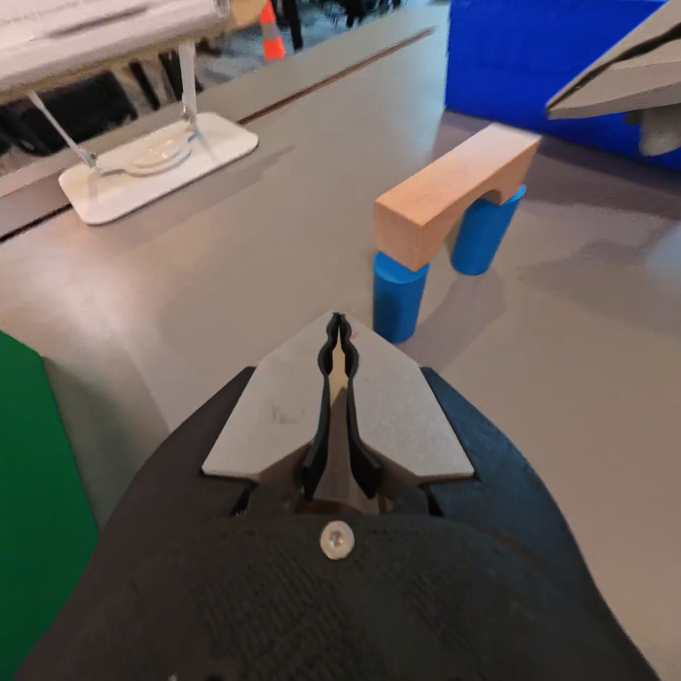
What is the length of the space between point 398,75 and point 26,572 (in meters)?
0.640

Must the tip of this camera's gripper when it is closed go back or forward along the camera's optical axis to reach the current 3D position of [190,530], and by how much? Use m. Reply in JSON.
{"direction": "back", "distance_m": 0.099}

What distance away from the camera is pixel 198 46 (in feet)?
11.200

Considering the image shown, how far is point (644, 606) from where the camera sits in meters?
0.117

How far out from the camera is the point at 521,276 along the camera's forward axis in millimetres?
213

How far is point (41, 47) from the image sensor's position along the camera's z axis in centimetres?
19.9

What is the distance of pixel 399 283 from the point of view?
0.146 meters

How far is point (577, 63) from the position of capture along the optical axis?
0.253 metres

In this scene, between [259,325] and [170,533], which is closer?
[170,533]

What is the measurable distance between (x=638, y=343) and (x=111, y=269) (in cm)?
41.5

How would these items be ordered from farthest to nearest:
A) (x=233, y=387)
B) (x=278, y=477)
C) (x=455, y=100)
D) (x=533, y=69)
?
1. (x=455, y=100)
2. (x=533, y=69)
3. (x=233, y=387)
4. (x=278, y=477)

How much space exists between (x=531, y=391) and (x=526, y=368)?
0.049 feet

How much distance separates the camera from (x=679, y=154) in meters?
0.243

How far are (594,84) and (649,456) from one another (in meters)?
0.191

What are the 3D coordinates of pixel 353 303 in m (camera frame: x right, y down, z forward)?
(0.010, -0.028, 0.217)

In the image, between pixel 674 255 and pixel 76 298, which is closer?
pixel 674 255

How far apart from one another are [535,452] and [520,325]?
0.270 feet

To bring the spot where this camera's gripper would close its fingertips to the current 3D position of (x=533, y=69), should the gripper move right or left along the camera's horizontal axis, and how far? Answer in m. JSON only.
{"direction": "right", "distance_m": 0.188}

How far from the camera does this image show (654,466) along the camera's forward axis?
14.2 centimetres

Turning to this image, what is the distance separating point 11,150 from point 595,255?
3.832m

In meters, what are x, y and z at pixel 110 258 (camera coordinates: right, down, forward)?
(-0.224, -0.079, 0.278)

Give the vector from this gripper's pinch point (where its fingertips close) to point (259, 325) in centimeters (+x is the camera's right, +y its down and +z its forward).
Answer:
(-6.1, 0.3, 6.3)

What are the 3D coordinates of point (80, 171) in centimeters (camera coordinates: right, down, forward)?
(-33.9, -22.0, 37.2)

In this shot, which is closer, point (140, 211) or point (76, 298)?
point (76, 298)

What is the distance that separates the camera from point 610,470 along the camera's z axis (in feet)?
0.470

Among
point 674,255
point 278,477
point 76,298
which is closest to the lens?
point 278,477

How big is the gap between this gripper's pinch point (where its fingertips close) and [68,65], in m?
0.281
